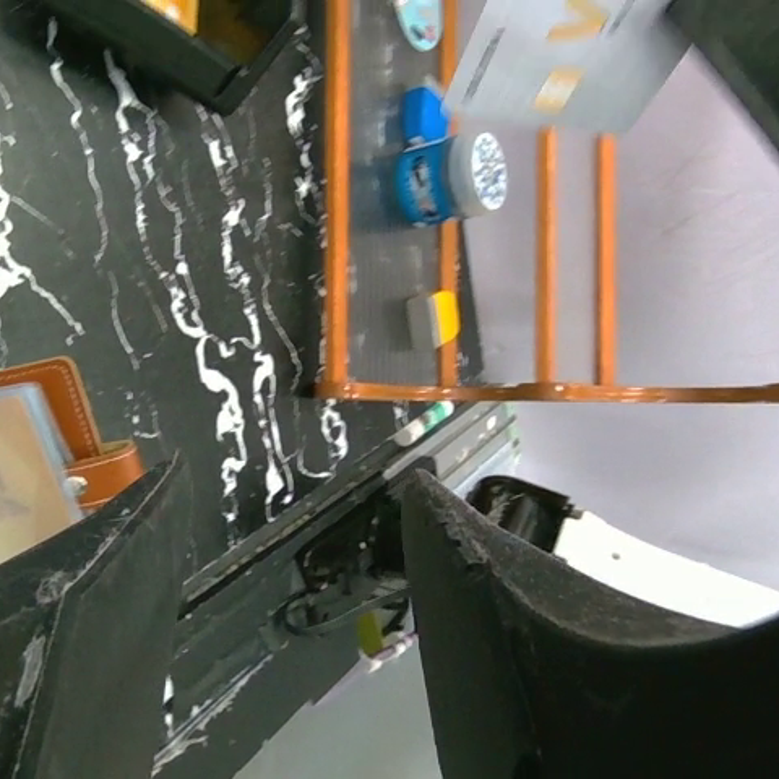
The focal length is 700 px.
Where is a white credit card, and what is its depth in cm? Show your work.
Pixel: (570, 60)
Edge pixels: (458, 66), (675, 66)
Apparent size = 675 − 458 = 217 px
Real size ≈ 5.2 cm
Depth = focal length × real size / apparent size = 700 × 5.2 / 217 = 16.8 cm
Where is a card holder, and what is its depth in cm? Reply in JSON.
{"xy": [106, 463], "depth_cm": 29.0}
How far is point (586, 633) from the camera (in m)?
0.061
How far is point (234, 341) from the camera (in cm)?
44.6
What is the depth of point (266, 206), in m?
0.470
